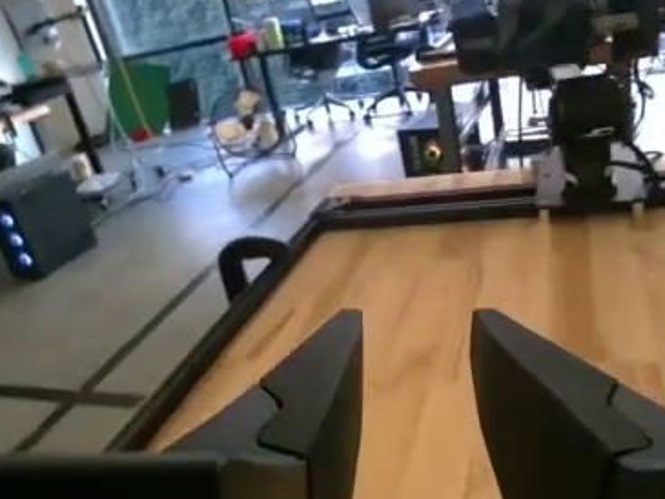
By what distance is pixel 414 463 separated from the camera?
0.42m

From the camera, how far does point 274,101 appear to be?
4612 mm

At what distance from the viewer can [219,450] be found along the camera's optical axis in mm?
59

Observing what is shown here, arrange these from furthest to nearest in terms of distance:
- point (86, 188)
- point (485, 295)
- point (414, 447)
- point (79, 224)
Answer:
point (86, 188), point (79, 224), point (485, 295), point (414, 447)

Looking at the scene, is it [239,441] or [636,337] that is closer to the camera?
[239,441]

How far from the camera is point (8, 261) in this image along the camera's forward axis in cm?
352.1

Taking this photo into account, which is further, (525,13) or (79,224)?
(79,224)

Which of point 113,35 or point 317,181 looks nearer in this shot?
point 317,181

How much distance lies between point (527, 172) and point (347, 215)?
0.28 metres

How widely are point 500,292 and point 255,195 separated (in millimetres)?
3503

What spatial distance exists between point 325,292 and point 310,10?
420.4 cm

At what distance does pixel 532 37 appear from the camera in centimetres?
51.8

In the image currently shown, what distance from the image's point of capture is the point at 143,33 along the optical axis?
16.279 ft

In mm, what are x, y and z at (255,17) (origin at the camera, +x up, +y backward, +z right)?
(1822, -4621, -594)

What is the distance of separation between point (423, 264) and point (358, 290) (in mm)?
86

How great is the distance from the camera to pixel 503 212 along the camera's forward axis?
2.501 ft

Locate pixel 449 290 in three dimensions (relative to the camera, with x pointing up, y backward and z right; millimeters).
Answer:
(-44, -630, 126)

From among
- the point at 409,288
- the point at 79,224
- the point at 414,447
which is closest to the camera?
the point at 414,447

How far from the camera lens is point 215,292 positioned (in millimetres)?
2806

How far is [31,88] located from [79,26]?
84.4cm

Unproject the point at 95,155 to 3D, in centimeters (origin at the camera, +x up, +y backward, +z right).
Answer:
(74.9, -479.1, -187.9)

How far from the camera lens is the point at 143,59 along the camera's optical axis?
5.04 meters

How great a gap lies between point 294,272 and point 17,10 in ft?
13.45
